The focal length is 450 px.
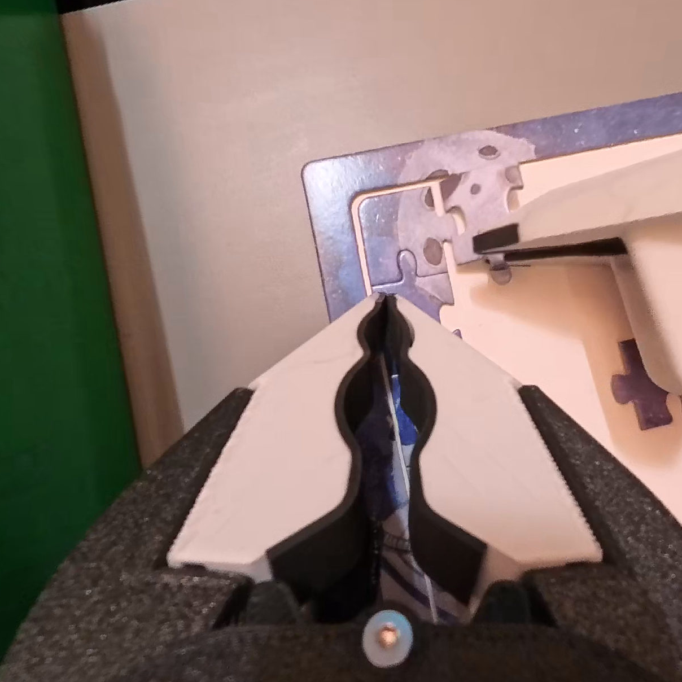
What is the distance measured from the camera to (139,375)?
6.43 inches

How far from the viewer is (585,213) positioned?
10.6 cm

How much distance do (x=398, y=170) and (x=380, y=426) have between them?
0.293 feet

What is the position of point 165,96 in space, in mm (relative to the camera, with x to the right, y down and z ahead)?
(-60, -86, 170)

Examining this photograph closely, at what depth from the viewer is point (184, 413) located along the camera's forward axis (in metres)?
0.161

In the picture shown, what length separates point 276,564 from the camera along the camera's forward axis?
0.065 m

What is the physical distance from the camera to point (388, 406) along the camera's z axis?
153 millimetres

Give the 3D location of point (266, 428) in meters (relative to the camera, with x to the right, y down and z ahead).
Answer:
(-0.013, 0.017, 0.087)

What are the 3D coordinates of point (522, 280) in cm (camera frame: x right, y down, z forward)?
(6.4, -2.1, 15.2)

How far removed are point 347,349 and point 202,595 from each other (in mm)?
59

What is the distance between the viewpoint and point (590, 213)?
105 mm

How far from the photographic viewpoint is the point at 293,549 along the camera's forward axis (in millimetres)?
66

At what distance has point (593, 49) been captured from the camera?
0.509 ft

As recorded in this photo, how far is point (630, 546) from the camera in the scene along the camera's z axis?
0.061 m
